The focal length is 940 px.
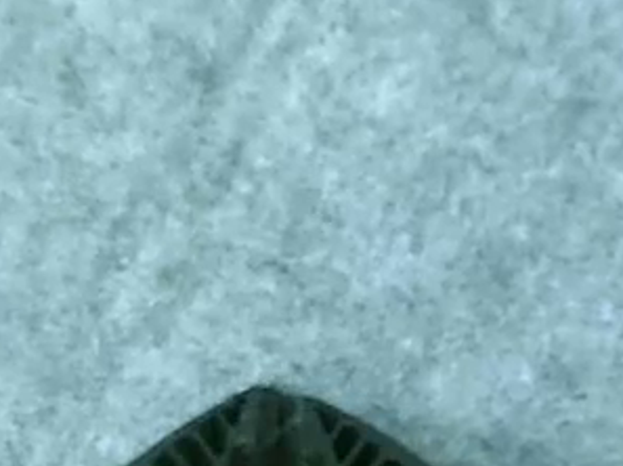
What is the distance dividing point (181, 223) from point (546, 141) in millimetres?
46

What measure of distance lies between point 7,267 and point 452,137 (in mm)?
61

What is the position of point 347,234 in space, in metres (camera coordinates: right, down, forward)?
(0.004, 0.000, 0.114)

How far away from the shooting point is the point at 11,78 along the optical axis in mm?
121

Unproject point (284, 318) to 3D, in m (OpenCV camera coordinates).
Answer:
(-0.003, 0.011, 0.117)

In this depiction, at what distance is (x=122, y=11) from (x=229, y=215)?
0.028 metres

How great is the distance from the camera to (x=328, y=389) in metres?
0.118

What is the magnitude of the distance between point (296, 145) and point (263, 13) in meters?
0.016

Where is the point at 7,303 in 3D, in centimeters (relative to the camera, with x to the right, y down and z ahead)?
(-4.0, 0.9, 12.7)

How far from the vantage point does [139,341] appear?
12.3 centimetres

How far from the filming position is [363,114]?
111 millimetres

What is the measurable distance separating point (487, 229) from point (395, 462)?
0.094 feet

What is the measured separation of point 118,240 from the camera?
121 mm

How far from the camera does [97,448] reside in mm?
127

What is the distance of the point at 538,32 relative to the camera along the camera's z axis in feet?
0.344

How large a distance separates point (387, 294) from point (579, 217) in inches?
0.96

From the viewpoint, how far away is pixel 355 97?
111mm

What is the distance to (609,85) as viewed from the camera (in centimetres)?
10.4
